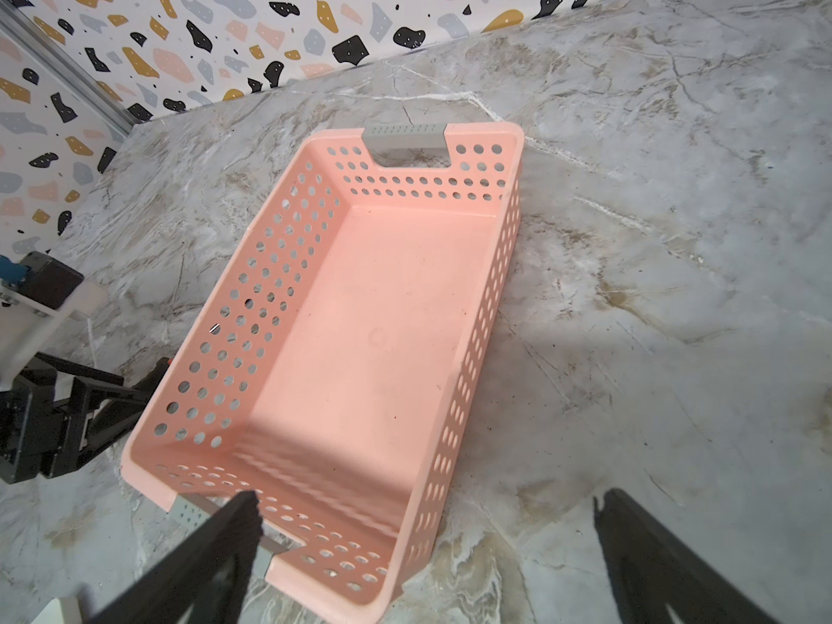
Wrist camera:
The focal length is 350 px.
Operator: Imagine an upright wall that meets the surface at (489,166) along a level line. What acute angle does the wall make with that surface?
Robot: 7°.
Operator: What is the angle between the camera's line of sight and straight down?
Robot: 34°.
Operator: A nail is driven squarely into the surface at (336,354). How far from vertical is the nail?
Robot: 0°.
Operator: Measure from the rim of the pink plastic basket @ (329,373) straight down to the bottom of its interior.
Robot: 8 cm.
